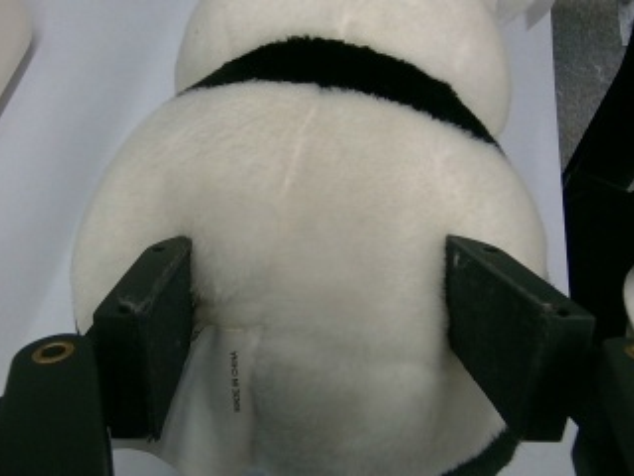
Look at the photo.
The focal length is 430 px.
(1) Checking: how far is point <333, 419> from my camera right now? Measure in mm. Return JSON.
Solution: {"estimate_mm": 91}
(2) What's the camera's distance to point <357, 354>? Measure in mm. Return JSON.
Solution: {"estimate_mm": 92}
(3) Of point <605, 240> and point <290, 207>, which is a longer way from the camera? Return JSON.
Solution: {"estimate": "point <605, 240>"}
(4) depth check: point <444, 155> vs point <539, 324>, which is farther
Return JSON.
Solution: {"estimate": "point <444, 155>"}
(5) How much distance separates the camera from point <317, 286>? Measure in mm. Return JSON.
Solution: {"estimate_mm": 92}
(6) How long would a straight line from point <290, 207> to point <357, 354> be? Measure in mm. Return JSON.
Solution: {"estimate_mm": 34}
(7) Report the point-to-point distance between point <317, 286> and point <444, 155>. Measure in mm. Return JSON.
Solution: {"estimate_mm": 42}
